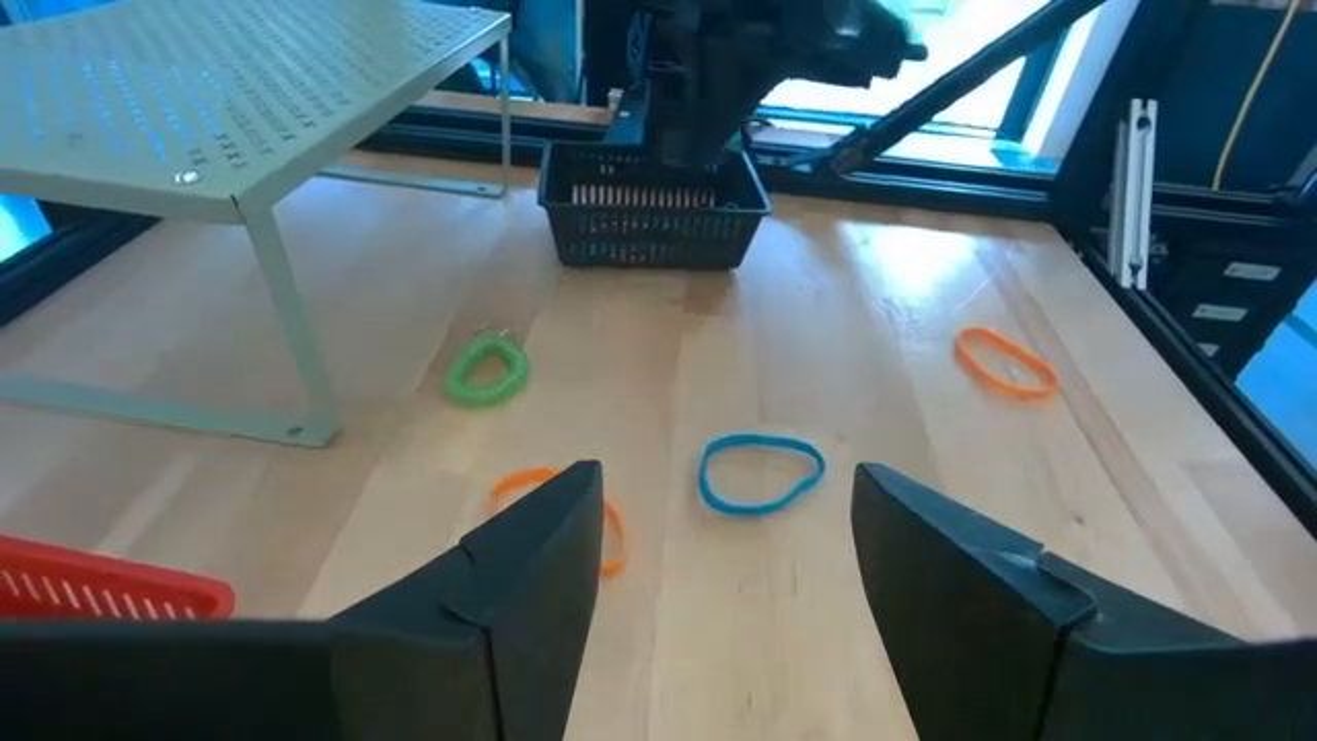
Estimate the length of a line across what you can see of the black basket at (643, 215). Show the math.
Real size ~ 15.1 cm
Edge pixels: (539, 203), (767, 211)
Size in the image = sqrt((767 - 539)**2 + (211 - 203)**2) = 228 px
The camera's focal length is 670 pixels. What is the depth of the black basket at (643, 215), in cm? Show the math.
Depth = focal length * real size / size in the image = 670 * 15.1 / 228 = 44.4 cm
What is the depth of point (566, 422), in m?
0.352
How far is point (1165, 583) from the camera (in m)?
0.304
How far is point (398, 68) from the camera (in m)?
0.351
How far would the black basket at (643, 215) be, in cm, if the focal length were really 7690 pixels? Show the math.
Depth = focal length * real size / size in the image = 7690 * 15.1 / 228 = 509.3 cm
